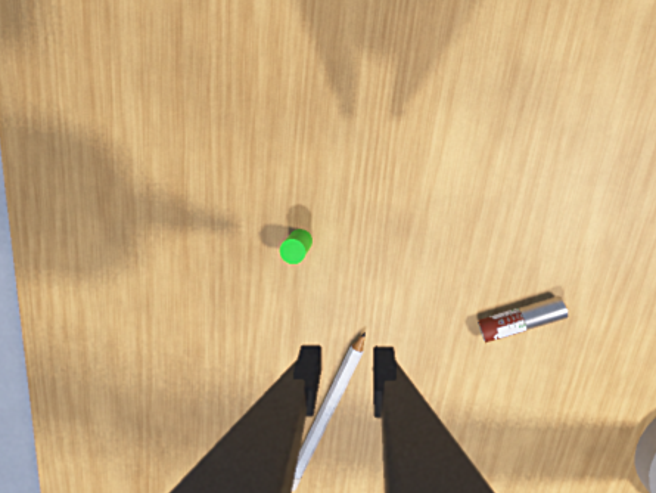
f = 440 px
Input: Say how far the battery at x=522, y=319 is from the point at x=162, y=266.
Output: about 219 millimeters
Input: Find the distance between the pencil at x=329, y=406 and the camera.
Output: about 283 millimeters
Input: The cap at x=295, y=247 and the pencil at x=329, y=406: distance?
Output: about 113 millimeters
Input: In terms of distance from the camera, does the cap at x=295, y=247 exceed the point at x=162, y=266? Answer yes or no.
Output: no
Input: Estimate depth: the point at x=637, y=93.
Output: about 224 millimeters
